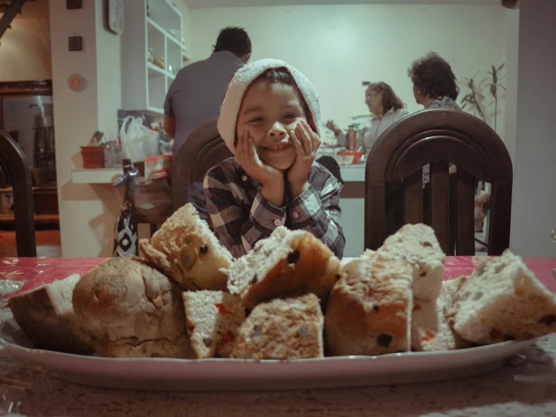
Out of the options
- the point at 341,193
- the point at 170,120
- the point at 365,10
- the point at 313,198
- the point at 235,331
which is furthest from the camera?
the point at 365,10

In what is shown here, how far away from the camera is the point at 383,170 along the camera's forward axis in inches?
48.9

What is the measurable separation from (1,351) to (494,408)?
0.49m

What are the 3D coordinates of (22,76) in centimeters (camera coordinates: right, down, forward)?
(-309, -160, 540)

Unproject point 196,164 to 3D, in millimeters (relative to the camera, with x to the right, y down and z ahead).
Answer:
(-260, -141, 1425)

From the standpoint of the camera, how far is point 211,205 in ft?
3.92

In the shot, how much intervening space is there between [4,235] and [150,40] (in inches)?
115

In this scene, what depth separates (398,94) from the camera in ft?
21.2

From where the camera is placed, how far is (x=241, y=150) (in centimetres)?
102

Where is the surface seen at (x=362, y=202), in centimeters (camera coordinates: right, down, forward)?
(62, -5, 328)

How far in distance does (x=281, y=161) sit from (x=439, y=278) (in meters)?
0.64

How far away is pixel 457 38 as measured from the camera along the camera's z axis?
20.8 feet

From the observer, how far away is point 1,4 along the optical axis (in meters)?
3.79

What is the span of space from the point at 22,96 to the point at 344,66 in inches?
167

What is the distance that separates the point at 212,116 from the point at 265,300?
7.08ft

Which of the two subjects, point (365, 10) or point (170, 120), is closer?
point (170, 120)

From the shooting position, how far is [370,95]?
378cm

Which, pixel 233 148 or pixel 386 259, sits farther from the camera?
pixel 233 148

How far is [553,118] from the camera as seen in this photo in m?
2.29

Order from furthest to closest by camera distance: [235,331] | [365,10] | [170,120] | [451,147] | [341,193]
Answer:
1. [365,10]
2. [341,193]
3. [170,120]
4. [451,147]
5. [235,331]

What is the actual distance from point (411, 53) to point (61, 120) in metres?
5.00

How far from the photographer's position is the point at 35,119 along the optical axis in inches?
205

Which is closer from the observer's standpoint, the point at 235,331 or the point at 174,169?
the point at 235,331
